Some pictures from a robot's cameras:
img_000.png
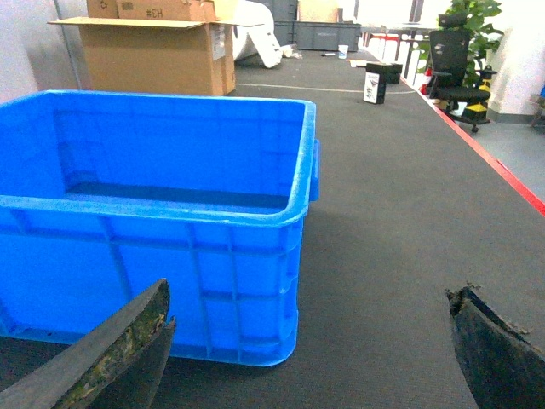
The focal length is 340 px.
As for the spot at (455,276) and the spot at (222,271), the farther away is the spot at (455,276).
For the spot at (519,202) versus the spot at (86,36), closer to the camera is the spot at (519,202).
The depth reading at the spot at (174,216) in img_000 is 22.7 cm.
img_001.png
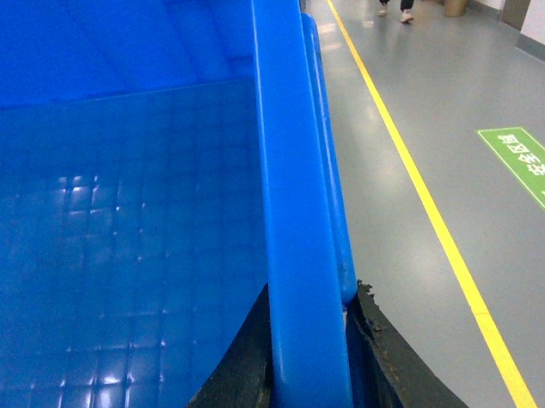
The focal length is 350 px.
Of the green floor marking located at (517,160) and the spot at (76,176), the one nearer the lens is the spot at (76,176).
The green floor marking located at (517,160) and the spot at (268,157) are 217.5 cm apart.
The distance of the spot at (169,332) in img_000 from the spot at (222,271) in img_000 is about 16.1 cm.
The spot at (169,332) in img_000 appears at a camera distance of 9.8 cm.
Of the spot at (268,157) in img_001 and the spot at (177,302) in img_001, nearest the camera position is the spot at (268,157) in img_001.
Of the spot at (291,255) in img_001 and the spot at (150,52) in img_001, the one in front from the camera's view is the spot at (291,255) in img_001.
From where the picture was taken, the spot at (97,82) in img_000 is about 116.2 cm away.
